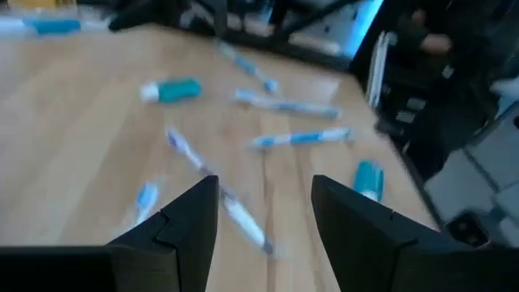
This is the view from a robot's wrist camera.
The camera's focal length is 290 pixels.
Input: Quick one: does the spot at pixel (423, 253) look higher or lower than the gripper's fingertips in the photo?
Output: Lower
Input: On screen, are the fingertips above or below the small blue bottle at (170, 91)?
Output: Below
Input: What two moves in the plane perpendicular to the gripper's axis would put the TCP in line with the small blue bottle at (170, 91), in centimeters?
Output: Left: 10.9 cm, down: 2.9 cm
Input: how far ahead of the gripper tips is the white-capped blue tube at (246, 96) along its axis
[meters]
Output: About 0.371 m
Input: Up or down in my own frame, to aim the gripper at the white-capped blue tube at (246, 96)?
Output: Down
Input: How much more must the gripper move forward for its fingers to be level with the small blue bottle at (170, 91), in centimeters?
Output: About 32.1 cm
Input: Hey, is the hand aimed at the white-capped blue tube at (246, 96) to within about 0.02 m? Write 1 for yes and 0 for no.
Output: 0
